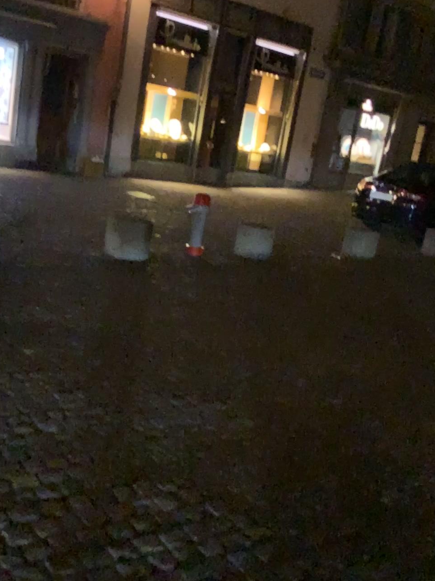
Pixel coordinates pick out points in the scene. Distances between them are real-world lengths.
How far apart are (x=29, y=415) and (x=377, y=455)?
159 cm

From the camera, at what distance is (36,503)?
244 cm

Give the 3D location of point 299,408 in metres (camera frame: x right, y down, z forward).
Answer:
(0.43, 0.62, 3.78)

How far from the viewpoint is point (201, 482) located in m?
2.78

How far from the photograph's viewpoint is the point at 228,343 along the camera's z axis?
4.73 m

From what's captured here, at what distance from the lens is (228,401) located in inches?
146

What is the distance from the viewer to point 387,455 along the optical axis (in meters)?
3.33

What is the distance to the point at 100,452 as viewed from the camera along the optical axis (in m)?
2.91

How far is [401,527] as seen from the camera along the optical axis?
269 centimetres

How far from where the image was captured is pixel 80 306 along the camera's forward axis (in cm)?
493

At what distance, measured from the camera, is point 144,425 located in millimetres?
3246

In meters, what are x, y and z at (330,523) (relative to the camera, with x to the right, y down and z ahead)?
(0.41, 0.85, 2.64)

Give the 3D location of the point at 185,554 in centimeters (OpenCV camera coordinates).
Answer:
(-10, 84, 229)
